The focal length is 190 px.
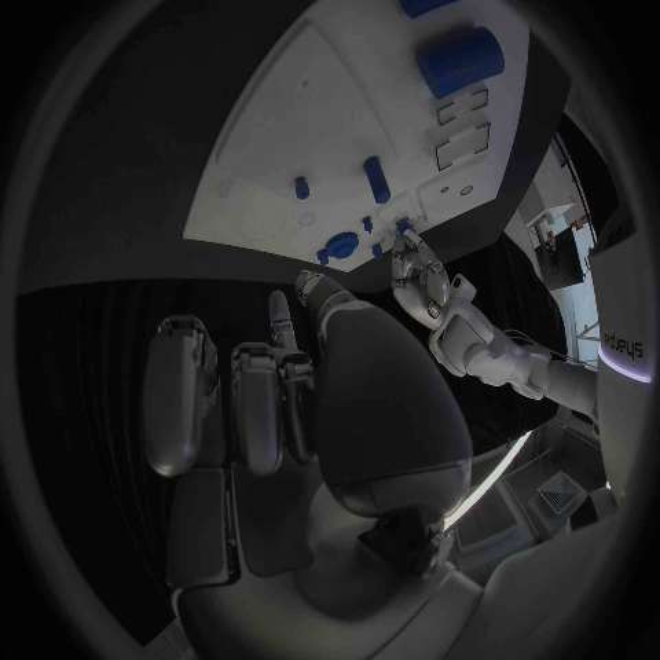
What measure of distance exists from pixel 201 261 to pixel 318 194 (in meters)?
0.204

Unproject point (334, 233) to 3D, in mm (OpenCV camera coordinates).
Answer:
(16, -129, 291)

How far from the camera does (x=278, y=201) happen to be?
0.627 feet

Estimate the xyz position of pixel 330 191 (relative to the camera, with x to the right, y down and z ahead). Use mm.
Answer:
(6, -121, 181)

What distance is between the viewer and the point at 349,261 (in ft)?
1.393

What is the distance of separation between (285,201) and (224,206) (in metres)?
0.070

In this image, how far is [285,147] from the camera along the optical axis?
0.119 meters

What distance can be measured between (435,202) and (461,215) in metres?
0.132

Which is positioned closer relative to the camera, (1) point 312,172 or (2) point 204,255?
(1) point 312,172

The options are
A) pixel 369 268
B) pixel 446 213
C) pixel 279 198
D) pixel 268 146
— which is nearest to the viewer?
pixel 268 146

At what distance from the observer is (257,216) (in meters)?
0.203

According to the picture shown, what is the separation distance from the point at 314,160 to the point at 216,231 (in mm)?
143

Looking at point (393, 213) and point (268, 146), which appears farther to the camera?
point (393, 213)

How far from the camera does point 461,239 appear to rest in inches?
17.31

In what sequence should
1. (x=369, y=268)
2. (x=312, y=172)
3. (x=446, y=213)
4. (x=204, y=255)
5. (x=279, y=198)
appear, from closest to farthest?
(x=312, y=172)
(x=279, y=198)
(x=204, y=255)
(x=446, y=213)
(x=369, y=268)

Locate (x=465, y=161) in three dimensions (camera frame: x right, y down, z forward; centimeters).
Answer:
(18.7, -17.9, 16.3)

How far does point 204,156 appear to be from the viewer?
11.3cm

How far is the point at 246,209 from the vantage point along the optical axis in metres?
0.186

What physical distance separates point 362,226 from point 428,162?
137 mm

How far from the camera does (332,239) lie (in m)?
0.303

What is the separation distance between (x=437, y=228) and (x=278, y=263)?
0.359 m

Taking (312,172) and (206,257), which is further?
(206,257)

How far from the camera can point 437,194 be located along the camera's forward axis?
0.736 ft
